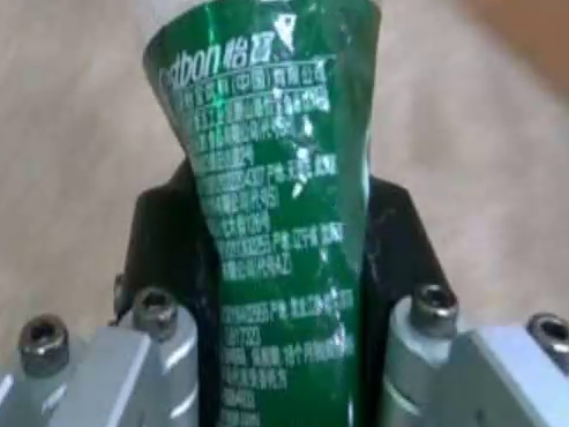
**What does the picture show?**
A gripper with black fingers holds a shiny green wrapper or label covered in white printed text, above a blurry beige surface.

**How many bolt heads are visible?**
There are four bolt heads visible.

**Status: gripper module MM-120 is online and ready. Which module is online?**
Gripper module MM-120 is online.

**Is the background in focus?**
No, the beige background is blurry.

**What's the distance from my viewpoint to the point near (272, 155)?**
9.7cm.

